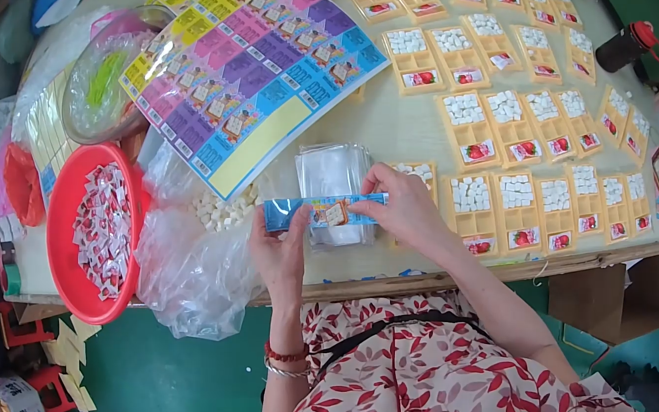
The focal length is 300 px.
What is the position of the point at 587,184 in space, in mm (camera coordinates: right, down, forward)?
(460, -59, 400)

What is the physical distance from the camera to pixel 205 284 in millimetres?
387

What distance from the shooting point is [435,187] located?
44.3 centimetres

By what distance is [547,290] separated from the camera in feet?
3.117

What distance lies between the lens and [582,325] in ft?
2.313

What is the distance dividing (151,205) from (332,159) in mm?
294

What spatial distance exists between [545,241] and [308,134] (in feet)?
1.389

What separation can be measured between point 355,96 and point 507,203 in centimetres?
29.9

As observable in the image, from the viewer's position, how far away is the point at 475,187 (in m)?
0.430

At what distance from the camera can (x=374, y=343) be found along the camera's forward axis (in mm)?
334

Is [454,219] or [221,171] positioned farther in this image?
[454,219]

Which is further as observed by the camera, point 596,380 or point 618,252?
point 618,252

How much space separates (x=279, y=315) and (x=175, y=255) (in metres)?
0.189

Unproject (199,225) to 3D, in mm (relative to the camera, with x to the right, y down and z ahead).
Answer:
(-208, 25, 450)

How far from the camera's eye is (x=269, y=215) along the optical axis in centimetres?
35.4

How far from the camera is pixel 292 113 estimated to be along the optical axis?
41.0 cm

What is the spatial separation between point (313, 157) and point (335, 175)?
40mm

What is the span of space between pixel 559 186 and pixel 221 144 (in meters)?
0.539

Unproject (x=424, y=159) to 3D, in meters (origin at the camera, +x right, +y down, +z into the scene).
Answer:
(0.147, -0.075, 0.455)

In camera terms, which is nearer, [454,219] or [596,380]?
[596,380]

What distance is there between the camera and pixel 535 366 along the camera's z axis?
20.1cm
